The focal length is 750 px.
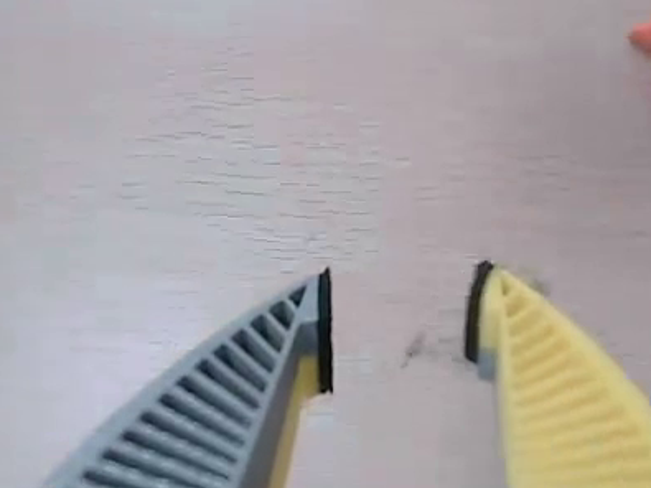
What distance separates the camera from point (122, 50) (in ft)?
0.650

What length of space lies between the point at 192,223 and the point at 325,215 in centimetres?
3.6

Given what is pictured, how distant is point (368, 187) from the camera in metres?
0.193

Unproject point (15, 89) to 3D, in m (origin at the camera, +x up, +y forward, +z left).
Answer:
(0.042, 0.205, 0.083)

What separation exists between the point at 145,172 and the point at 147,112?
0.016 m

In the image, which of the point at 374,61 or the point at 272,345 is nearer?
the point at 272,345

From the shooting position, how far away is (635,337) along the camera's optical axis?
0.189 metres

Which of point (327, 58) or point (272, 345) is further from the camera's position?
point (327, 58)

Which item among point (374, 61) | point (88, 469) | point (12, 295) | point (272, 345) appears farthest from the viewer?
point (12, 295)

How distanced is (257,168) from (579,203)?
0.273 ft

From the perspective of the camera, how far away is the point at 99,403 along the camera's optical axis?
0.216 metres

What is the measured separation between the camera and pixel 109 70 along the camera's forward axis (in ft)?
0.655

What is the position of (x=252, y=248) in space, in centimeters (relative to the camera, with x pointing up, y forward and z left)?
(-0.1, 20.1, 1.9)

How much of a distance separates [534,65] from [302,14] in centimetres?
6.0

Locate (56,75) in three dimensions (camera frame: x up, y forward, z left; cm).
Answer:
(4.5, 20.2, 7.2)

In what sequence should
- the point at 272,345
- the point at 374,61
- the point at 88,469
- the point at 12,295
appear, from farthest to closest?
the point at 12,295 → the point at 374,61 → the point at 272,345 → the point at 88,469

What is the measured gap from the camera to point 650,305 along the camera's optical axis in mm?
187

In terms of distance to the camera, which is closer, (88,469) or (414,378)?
(88,469)

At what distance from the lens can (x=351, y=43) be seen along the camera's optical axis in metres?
0.188

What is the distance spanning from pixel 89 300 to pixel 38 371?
26mm

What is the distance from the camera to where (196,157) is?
19.9 centimetres

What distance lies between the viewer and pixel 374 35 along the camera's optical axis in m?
0.187

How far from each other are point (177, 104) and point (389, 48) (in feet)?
0.190
